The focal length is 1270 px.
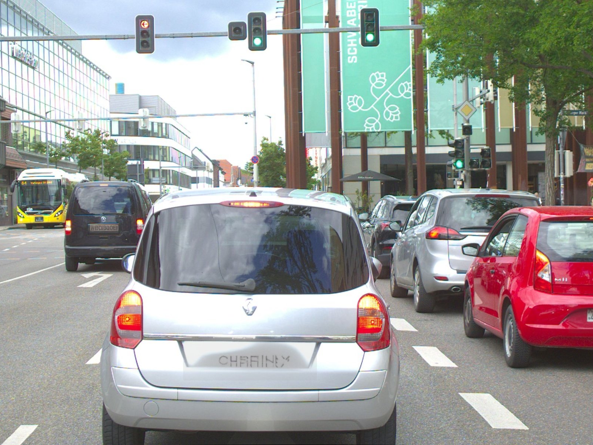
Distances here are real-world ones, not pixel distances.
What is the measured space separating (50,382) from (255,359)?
160 inches

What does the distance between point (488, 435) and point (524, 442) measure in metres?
0.29

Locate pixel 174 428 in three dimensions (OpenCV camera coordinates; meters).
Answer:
(-0.64, 1.08, 6.72)

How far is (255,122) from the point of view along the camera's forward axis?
214 ft

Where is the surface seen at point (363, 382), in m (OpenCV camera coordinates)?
(0.35, 0.84, 6.71)

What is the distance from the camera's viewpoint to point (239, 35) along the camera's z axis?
113ft

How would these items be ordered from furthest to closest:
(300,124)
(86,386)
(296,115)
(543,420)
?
(296,115) → (300,124) → (86,386) → (543,420)

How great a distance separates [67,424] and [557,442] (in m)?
3.24

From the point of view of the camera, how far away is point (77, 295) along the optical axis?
19.1 metres

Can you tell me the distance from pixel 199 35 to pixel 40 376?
81.7 feet

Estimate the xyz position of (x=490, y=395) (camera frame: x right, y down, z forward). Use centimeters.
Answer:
(153, 136, 1007)

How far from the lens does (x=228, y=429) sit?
6.68 metres

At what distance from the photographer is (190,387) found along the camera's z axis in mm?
6689

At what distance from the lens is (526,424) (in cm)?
872

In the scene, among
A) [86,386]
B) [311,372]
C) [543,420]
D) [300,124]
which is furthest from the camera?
[300,124]

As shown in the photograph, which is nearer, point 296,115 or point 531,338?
point 531,338

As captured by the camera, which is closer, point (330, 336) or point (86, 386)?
point (330, 336)

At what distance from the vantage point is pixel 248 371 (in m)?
6.72

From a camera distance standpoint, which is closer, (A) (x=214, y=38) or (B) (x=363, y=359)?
(B) (x=363, y=359)

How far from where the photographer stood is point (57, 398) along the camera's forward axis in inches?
371

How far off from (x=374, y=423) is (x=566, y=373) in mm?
4967

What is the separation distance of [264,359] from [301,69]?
64670 millimetres

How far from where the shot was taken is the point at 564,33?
2157 cm
